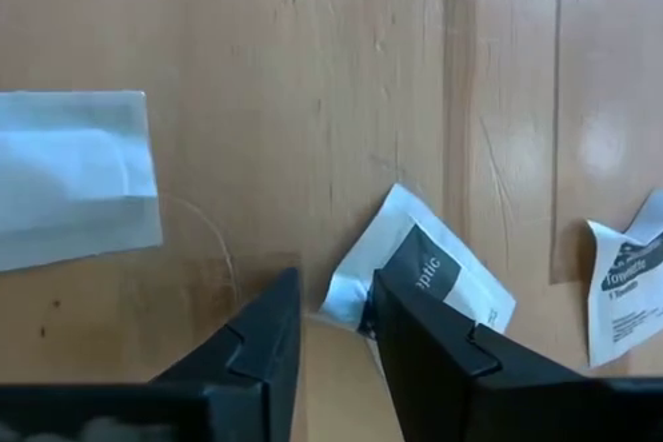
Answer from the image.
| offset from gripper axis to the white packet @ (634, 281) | 11.0 cm to the right, 2.0 cm down |
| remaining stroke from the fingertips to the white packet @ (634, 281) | 4.4 cm |
